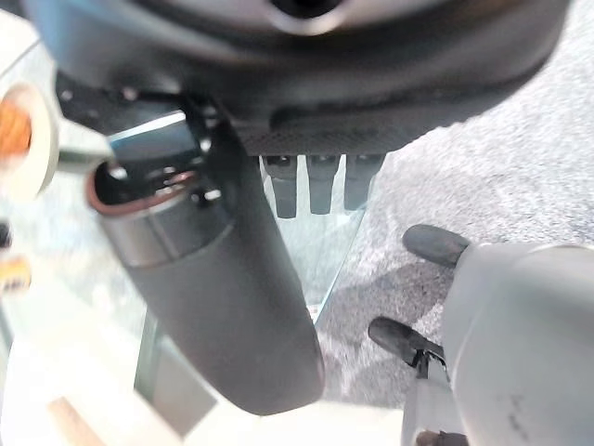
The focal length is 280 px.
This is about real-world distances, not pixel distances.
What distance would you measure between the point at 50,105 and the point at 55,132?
0.052 meters

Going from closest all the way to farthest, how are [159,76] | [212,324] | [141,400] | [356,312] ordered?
[159,76] < [212,324] < [141,400] < [356,312]

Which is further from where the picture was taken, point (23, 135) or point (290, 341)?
point (23, 135)

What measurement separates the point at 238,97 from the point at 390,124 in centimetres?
3.6

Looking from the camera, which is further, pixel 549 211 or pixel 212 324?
pixel 549 211

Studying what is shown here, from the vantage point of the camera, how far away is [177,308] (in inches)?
2.86

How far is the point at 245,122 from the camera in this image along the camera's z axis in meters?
0.064

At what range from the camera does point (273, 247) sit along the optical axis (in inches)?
3.10

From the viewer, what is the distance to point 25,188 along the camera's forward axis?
21.66 inches

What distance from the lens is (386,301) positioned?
24.26 inches

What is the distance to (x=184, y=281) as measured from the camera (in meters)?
0.067

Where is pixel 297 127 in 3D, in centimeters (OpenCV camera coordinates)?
(0.1, -2.5, 6.6)

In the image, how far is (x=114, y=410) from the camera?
423mm

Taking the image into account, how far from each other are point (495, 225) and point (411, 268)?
0.569 ft

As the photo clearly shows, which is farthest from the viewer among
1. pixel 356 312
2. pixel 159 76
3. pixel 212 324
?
pixel 356 312

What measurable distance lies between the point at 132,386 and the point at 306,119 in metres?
0.546

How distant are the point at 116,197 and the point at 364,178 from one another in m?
0.091

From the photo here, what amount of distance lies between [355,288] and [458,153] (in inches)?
13.78

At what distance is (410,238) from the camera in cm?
57.8

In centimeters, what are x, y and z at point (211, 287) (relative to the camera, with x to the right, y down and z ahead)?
(-2.1, 1.4, 7.0)

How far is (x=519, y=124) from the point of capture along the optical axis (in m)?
0.526

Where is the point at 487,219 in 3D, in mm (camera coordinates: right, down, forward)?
(376, -23, 545)

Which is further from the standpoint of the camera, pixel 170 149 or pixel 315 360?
pixel 315 360
